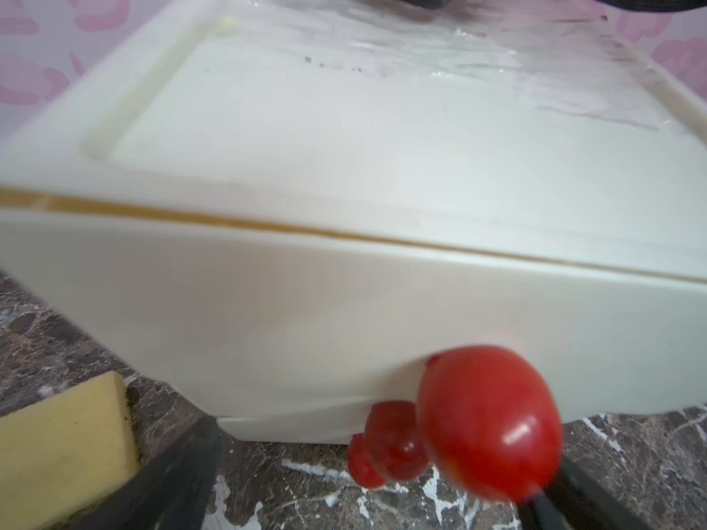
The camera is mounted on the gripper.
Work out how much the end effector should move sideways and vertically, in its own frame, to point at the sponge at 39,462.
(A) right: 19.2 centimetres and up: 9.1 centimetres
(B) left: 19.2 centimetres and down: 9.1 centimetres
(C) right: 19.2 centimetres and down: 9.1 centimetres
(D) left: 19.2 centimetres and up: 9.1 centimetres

(B)

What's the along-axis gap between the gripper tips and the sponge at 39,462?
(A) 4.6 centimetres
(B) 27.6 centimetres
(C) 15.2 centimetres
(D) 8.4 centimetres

(A)

